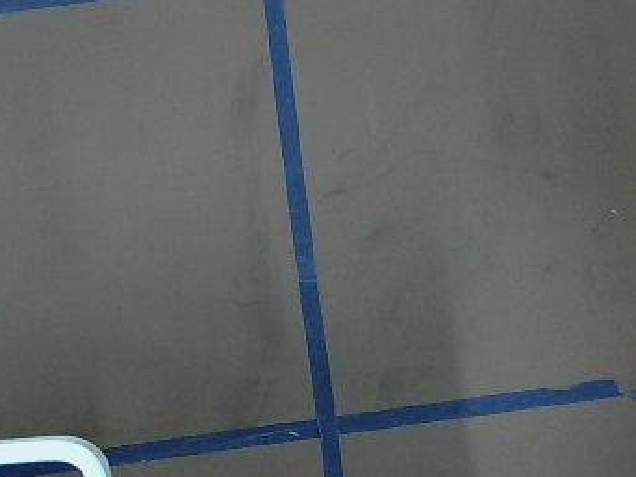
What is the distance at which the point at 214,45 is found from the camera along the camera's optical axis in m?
0.442

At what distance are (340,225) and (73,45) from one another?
16.7 centimetres

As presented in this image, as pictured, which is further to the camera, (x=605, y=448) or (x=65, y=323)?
(x=605, y=448)

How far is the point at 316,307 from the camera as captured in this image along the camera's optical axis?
452 millimetres

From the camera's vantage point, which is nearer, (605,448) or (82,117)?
(82,117)

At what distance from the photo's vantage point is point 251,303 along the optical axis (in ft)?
1.472

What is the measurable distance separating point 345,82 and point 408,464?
0.204 meters

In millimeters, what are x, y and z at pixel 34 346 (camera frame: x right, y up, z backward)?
(-148, -56, -439)

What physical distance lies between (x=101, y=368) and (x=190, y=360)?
4.7 centimetres

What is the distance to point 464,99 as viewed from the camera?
17.93 inches

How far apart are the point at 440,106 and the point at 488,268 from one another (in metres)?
0.089

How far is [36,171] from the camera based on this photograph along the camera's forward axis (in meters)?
0.436

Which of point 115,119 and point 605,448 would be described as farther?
point 605,448

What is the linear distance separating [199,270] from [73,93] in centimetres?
11.3

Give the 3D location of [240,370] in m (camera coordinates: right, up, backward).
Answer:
(-0.041, -0.069, -0.449)

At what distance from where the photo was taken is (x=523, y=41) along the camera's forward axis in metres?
0.457

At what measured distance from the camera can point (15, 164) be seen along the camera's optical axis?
0.435 meters

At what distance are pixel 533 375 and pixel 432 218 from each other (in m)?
0.099

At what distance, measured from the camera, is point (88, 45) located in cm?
43.6

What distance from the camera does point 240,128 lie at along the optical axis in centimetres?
44.5

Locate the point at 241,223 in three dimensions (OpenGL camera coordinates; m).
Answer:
(-0.040, 0.008, -0.447)
